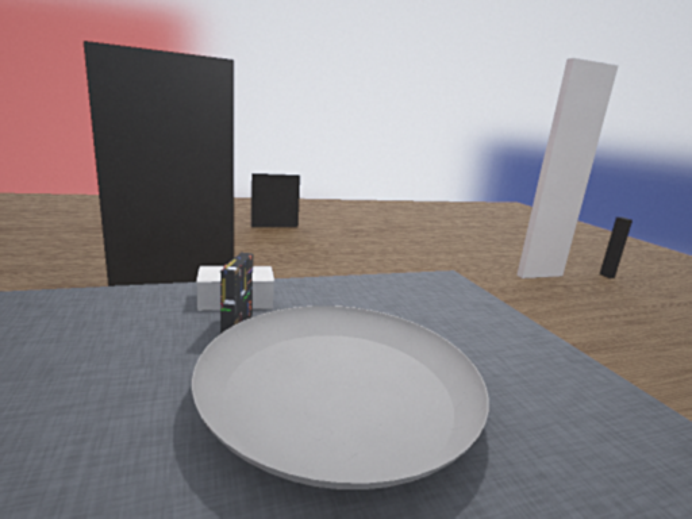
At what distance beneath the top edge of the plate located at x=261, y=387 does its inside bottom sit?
29 mm
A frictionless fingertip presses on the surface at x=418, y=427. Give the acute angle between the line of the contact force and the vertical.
0°
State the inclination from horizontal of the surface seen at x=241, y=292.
90°
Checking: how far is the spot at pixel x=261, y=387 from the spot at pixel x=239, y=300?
128 mm
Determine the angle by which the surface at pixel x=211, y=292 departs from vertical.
0°
